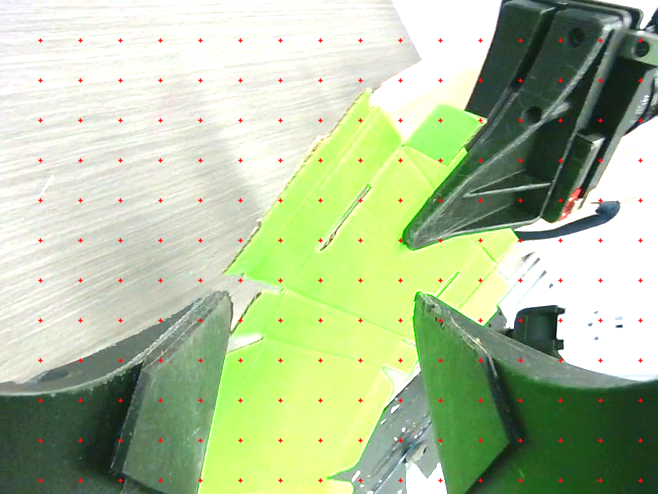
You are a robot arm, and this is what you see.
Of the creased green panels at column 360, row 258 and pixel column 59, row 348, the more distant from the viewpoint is pixel column 59, row 348.
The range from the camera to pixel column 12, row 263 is 0.324 m.
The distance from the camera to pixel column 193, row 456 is 0.105 m.
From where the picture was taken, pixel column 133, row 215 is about 0.388 m away.
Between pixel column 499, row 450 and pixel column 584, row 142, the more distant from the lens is pixel column 584, row 142.
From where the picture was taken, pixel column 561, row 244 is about 0.784 m away.
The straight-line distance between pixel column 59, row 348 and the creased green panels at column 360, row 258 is 0.284 m.
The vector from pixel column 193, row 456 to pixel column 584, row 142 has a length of 0.205 m.
